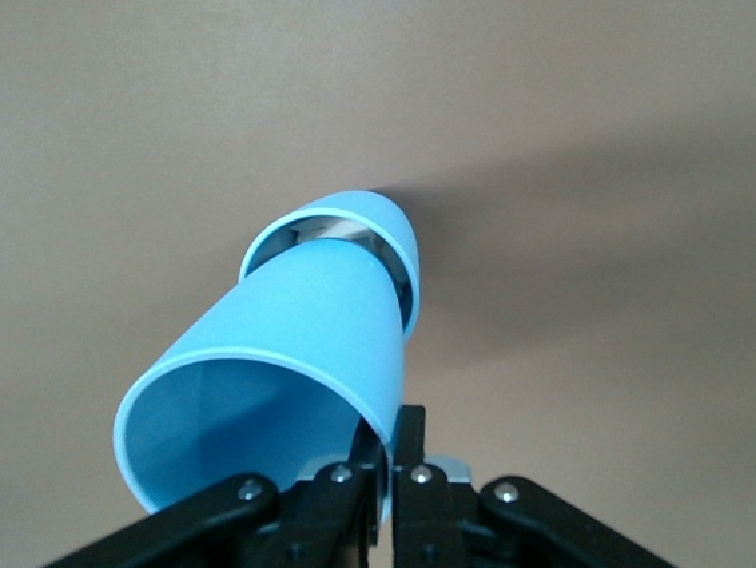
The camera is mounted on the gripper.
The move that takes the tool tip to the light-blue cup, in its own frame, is five centimetres left, zero centimetres up and three centimetres forward.
